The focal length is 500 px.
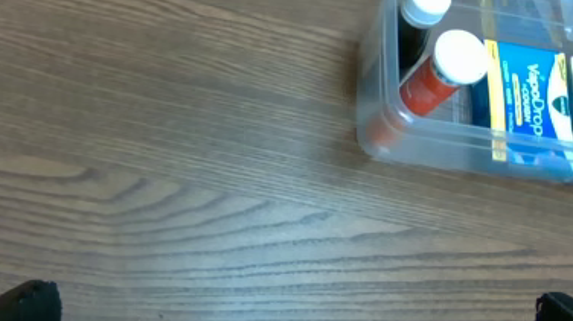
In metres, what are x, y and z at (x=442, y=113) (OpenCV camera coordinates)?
(0.138, -0.042, 0.435)

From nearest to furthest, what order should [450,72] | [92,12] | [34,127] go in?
[450,72] < [34,127] < [92,12]

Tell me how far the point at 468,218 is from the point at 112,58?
318 millimetres

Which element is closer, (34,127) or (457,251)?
(34,127)

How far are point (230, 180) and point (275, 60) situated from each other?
112 mm

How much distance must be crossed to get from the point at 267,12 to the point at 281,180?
152 mm

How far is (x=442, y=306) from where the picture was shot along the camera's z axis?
15.17 inches

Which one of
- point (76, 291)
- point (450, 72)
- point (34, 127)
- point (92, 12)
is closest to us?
point (450, 72)

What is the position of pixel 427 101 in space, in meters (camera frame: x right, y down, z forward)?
(0.092, -0.039, 0.319)

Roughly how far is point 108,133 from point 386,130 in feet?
0.673

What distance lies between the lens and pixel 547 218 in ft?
1.399

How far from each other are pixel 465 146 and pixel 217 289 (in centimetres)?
20.5

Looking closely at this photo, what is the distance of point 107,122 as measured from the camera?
0.375 meters

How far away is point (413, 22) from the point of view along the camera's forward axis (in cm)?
33.5

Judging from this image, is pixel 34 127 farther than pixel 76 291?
Yes

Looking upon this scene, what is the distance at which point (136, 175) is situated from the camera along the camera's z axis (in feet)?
1.207

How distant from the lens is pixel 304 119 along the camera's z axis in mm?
408

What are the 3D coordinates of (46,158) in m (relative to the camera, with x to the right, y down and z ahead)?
(-0.173, -0.001, 0.359)

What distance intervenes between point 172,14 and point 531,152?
0.997 ft

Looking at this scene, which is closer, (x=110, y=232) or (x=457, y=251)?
(x=110, y=232)

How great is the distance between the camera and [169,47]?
403 millimetres

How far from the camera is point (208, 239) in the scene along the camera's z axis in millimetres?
365

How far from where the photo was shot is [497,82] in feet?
1.354
